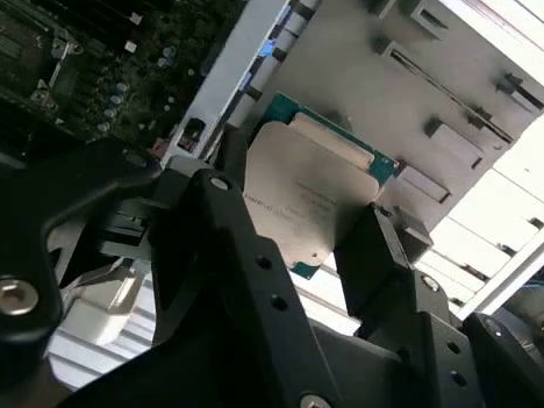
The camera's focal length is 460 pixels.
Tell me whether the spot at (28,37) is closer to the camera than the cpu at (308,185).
no
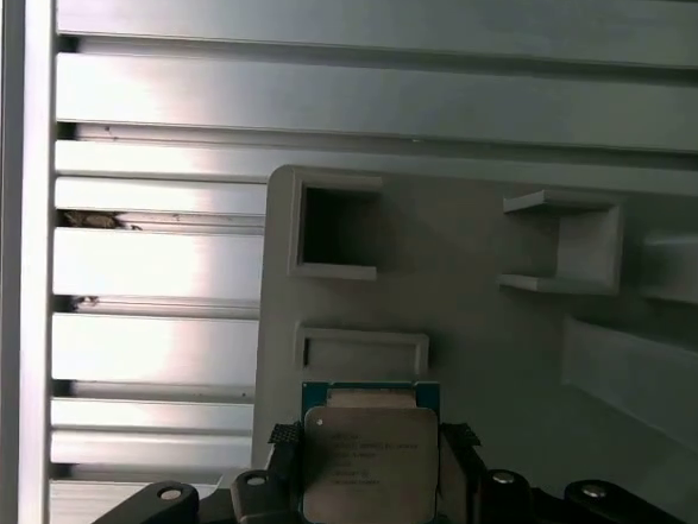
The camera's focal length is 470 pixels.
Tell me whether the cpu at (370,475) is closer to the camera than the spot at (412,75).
yes
